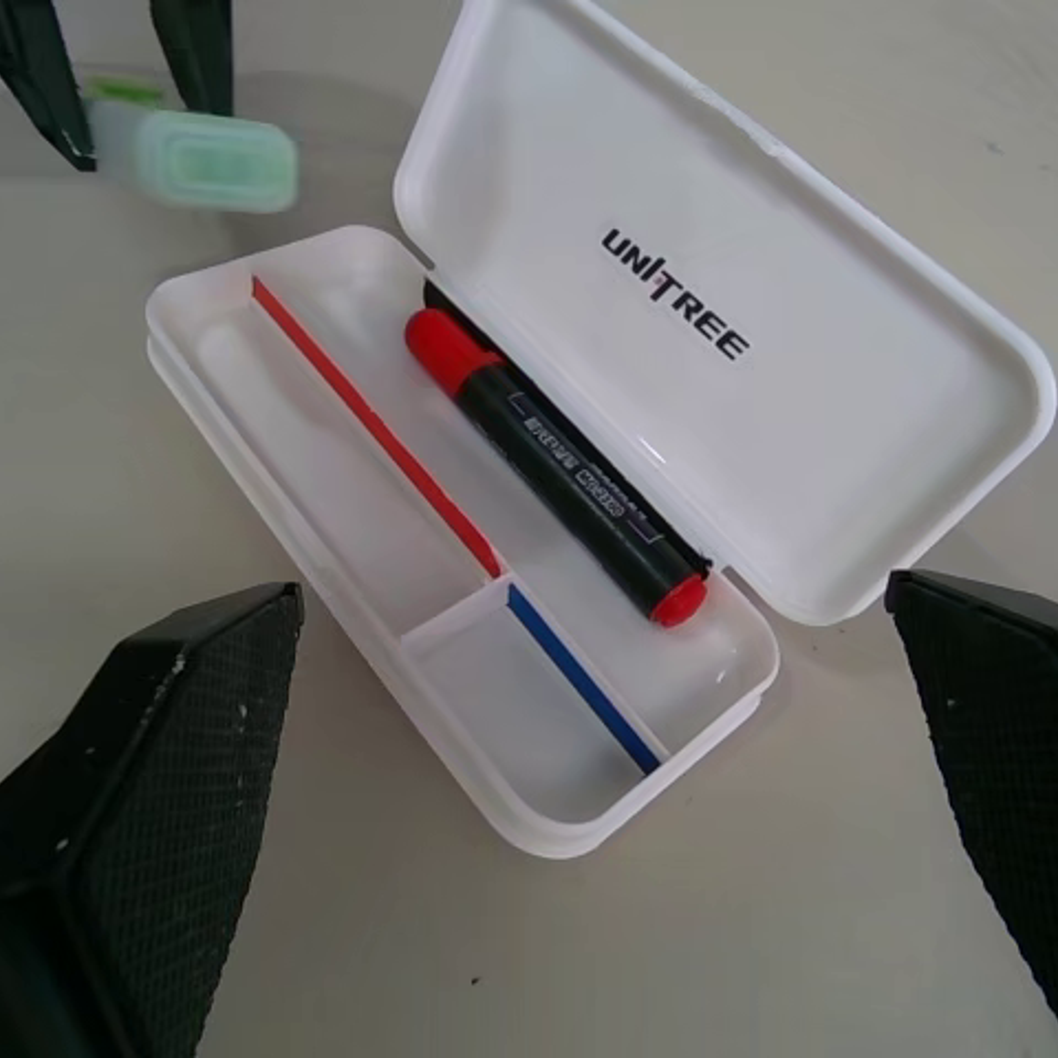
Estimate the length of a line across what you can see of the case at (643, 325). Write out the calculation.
True size: about 16.8 cm
Edge pixels: (335, 612), (812, 169)
Size in the image = sqrt((812 - 335)^2 + (612 - 169)^2) = 651 px
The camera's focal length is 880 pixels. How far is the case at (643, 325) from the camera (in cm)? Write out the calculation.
Distance = focal length * true size / size in the image = 880 * 16.8 / 651 = 22.7 cm
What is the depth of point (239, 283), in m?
0.285
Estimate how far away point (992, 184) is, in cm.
47.4
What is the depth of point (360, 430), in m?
0.274
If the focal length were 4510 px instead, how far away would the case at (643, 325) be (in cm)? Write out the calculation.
Distance = focal length * true size / size in the image = 4510 * 16.8 / 651 = 116.4 cm
